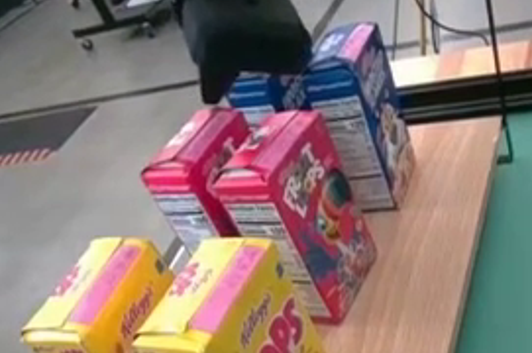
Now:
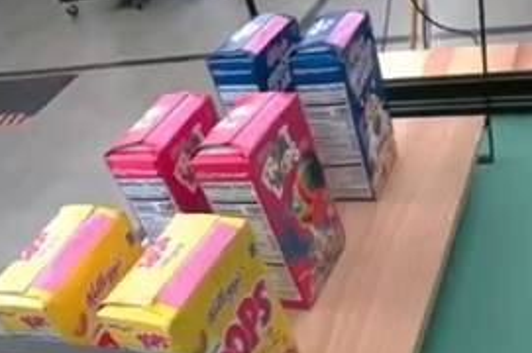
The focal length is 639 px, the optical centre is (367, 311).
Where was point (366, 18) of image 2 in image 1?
[375, 30]
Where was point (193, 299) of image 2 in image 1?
[225, 322]
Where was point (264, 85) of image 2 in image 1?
[279, 104]
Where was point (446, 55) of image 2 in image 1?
[458, 58]
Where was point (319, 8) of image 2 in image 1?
[326, 23]
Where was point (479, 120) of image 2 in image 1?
[496, 121]
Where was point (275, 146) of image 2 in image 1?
[297, 165]
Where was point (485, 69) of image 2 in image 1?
[498, 69]
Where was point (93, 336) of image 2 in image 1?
out of view
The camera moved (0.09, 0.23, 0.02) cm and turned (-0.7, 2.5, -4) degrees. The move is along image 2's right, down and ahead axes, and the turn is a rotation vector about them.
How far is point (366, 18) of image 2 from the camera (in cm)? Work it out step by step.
Match in image 1: (375, 30)
Lens distortion: small
With the camera's turn undone = (375, 30) rotated by (0.7, -2.5, 4) degrees = (367, 21)
Shift in y = 21 - 18 = 3 px, too small to triangulate
Estimated depth ≈ 45.6 cm
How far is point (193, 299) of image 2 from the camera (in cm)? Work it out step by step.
Match in image 1: (225, 322)
Lens distortion: small
With the camera's turn undone = (225, 322) rotated by (0.7, -2.5, 4) degrees = (195, 303)
Shift in y = 303 - 299 = 4 px, too small to triangulate
Estimated depth ≈ 27.6 cm
